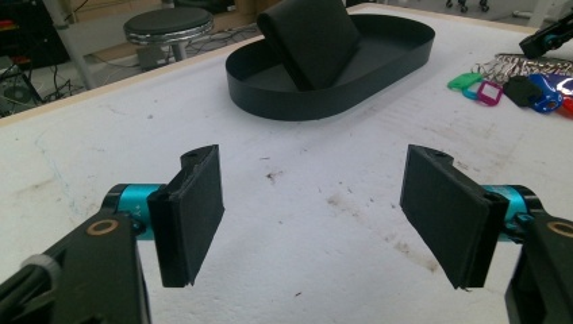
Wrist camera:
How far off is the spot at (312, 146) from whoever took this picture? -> 0.248m.
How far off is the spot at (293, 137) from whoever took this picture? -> 0.260m.
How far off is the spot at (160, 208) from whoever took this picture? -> 0.073m.
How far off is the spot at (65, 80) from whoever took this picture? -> 1.720m.
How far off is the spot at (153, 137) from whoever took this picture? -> 0.269m.
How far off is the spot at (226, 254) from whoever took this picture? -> 0.172m.
